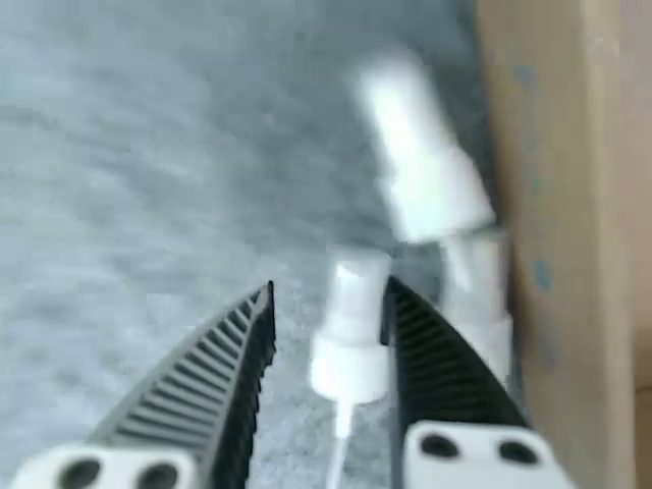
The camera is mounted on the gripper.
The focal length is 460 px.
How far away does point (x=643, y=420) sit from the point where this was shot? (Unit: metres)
About 0.138m
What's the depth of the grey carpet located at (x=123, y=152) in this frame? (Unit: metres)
About 0.135m
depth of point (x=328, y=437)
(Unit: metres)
About 0.164m
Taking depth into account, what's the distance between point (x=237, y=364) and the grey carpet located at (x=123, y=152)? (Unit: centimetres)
About 7.4cm
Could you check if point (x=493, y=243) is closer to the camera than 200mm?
Yes
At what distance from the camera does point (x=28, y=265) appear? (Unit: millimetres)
About 147mm
